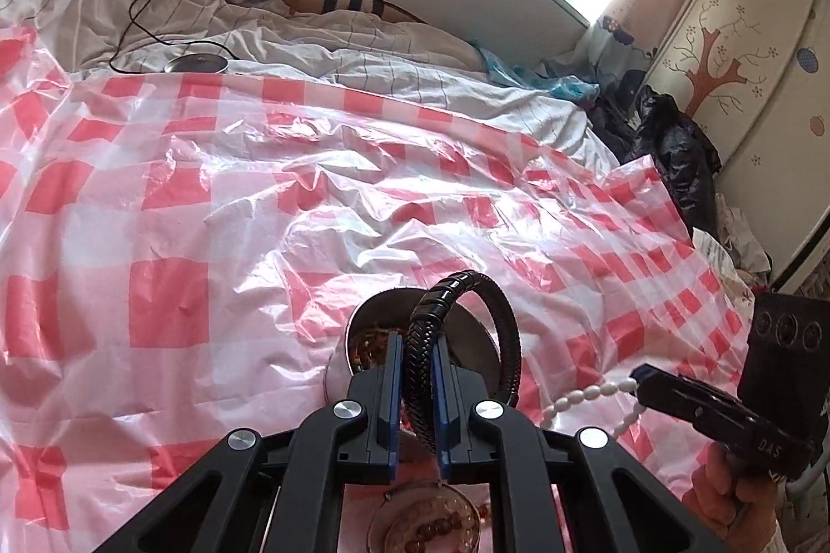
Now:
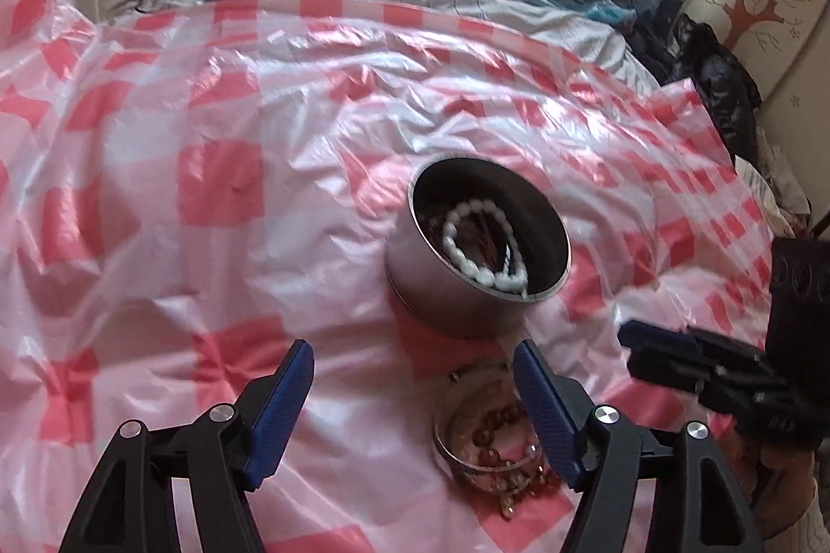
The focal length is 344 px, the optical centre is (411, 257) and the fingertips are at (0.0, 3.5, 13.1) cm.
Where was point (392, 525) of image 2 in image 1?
out of view
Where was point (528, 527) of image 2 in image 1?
out of view
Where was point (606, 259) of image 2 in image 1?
[547, 370]
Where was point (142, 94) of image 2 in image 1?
[99, 183]
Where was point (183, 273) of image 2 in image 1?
[136, 393]
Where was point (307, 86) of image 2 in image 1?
[255, 196]
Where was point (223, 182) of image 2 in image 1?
[171, 303]
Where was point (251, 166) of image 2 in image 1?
[197, 287]
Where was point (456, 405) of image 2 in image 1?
[389, 520]
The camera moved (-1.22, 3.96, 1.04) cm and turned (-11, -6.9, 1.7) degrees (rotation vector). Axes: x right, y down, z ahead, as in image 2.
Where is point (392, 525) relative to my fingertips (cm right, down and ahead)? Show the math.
In image 1: out of view, so can't triangulate
Depth ≈ 11.3 cm
Right of the camera ≈ -0.8 cm
Down from the camera ≈ 11.4 cm
From the fingertips = (right, down, depth) - fingertips = (-0.8, 11.4, 11.3) - (0.0, 3.5, 13.1) = (-0.8, 7.9, -1.8) cm
Between the fingers? no
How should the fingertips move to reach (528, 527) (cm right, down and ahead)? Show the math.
In image 1: out of view, so can't triangulate
Depth ≈ 12.8 cm
Right of the camera ≈ 6.1 cm
Down from the camera ≈ 13.9 cm
From the fingertips = (right, down, depth) - fingertips = (6.1, 13.9, 12.8) - (0.0, 3.5, 13.1) = (6.1, 10.4, -0.3) cm
Between the fingers? no
